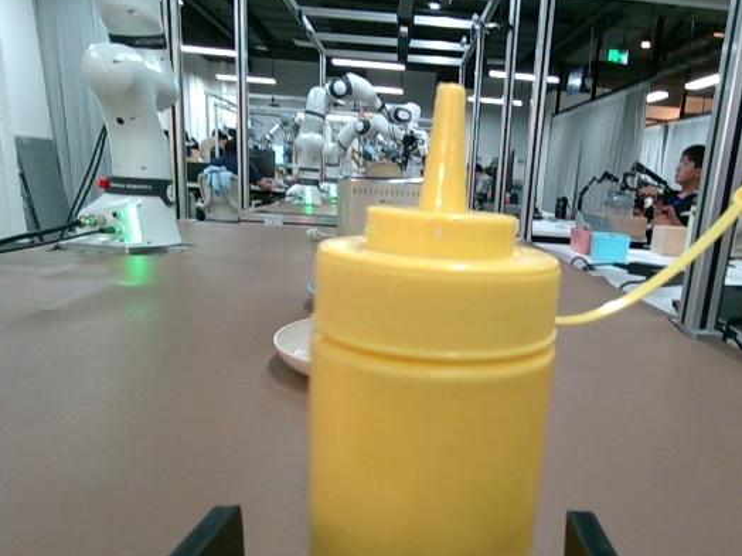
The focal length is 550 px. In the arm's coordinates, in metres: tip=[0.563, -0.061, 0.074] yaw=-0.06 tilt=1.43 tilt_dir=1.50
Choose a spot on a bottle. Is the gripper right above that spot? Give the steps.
Bottle: at (434, 320)
Where the gripper would land: (409, 522)
Gap right in the image ≈ 0.004 m
Gap up in the image ≈ -0.029 m (as if seen from straight overhead; perspective puts the point's pixel above the landing spot)
Image right, in the arm's axes = (cos(yaw), sin(yaw)) = (cos(-0.06), sin(-0.06)) = (0.998, -0.060)
Image up, in the arm's axes = (-sin(yaw), cos(yaw)) = (0.060, 0.998)
Move = gap right × image right + gap up × image up = 0.004 × (0.998, -0.060) + (-0.029) × (0.060, 0.998) = (0.002, -0.029) m
Target = tip + move = (0.563, -0.061) + (0.002, -0.029) = (0.565, -0.090) m
Length of the move = √(0.002² + (-0.029)²) = 0.029 m
Lined up (within 0.02 m)? 0.029 ≥ 0.02, so no
